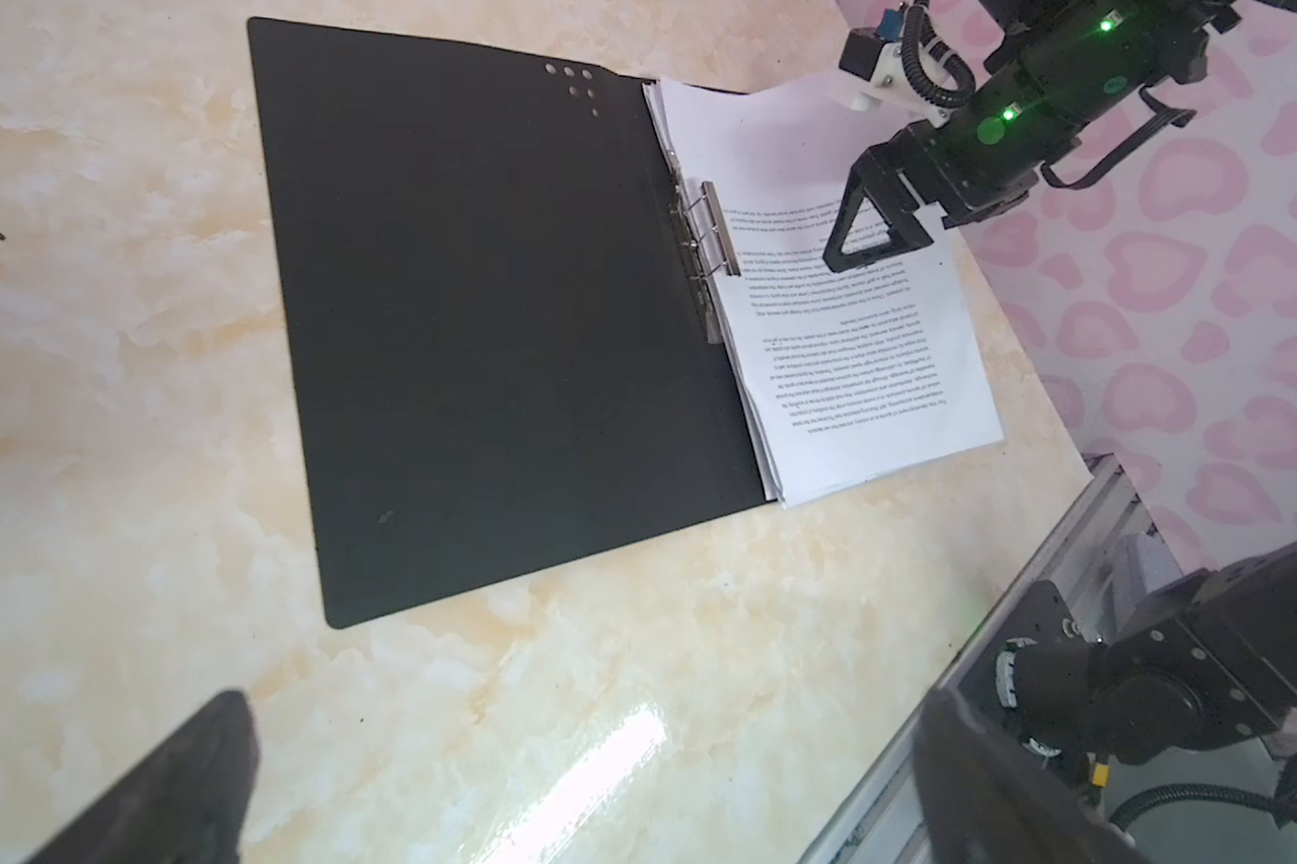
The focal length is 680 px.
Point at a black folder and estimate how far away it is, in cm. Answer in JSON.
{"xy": [512, 376], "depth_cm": 37.9}
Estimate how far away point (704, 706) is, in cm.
37.1
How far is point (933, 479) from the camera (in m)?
0.532
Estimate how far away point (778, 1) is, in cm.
66.2
